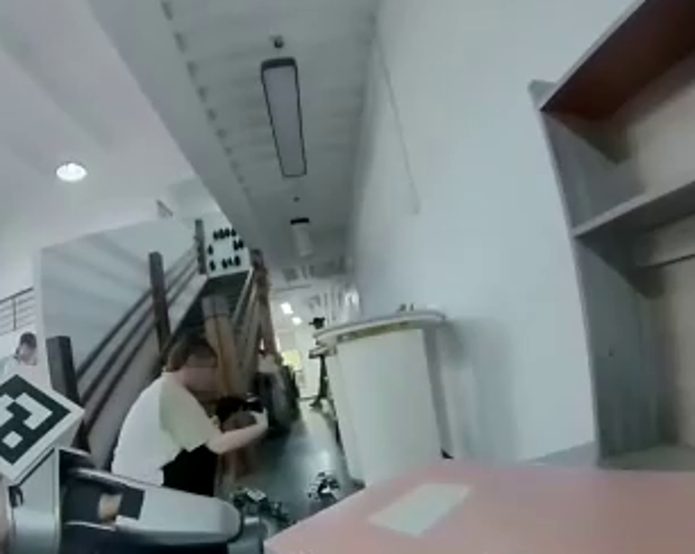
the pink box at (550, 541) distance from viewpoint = 15.5 cm
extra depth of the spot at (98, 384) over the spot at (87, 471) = 247.7 cm
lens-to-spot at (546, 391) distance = 70.8 cm
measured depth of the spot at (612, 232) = 41.3 cm
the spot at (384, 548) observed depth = 19.8 cm
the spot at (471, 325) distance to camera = 113.7 cm
